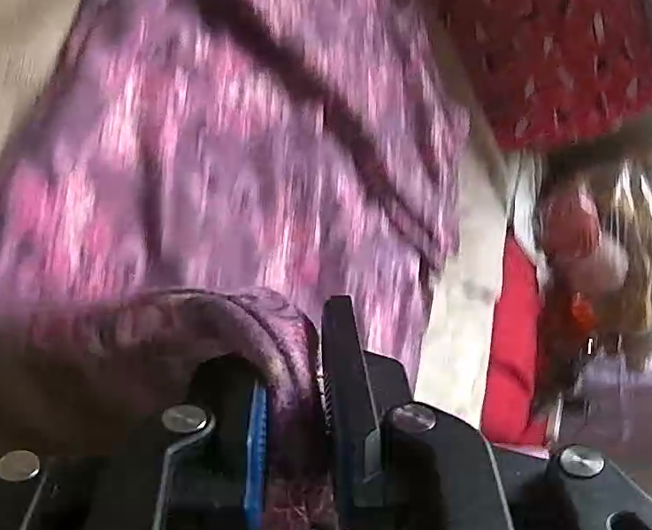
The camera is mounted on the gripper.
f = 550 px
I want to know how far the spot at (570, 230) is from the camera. 1101 millimetres
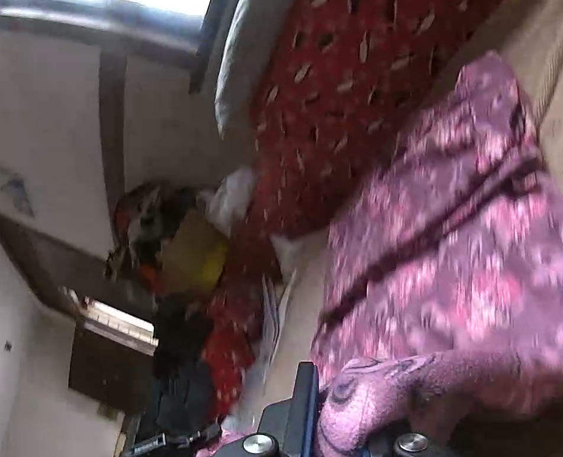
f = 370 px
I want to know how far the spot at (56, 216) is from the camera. 1895 millimetres
